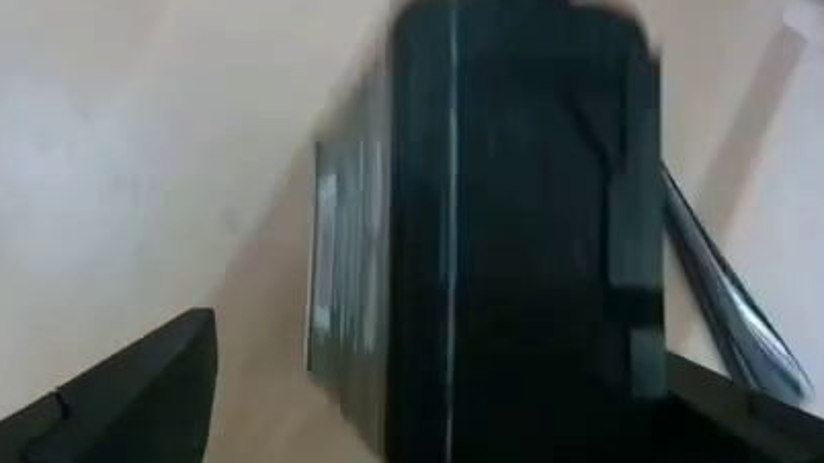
[request] How big is the gap between the gripper tips and the tin at (x=509, y=236) in inches? No need to be exact. Tell me briefly.
[reply] I'd put it at 2 inches.
